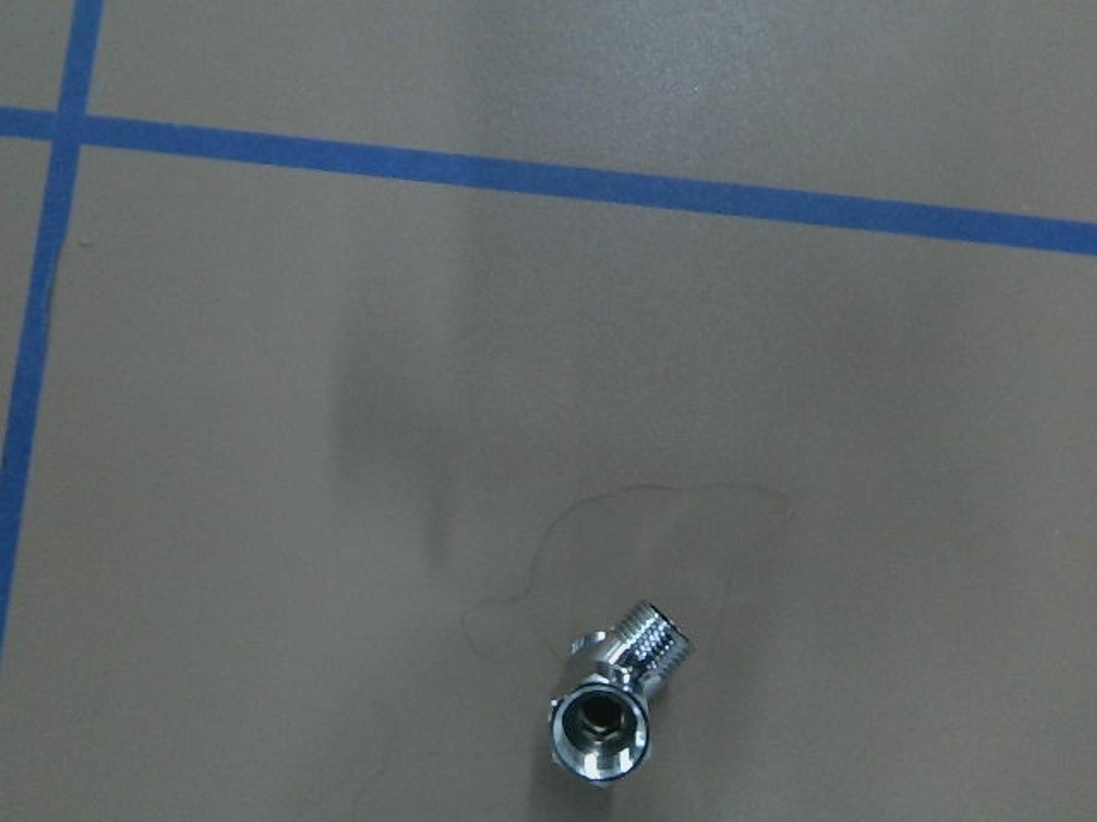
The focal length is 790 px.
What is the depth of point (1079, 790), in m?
0.240
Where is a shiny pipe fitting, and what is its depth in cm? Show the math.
Location: (619, 667)
Opposite edges: (579, 775), (649, 604)
Apparent size = √((649 − 579)² + (775 − 604)²) = 185 px
Real size ≈ 4.9 cm
Distance from the camera = focal length × real size / apparent size = 790 × 4.9 / 185 = 20.9 cm
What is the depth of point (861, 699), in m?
0.244
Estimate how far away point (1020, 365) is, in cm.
24.4
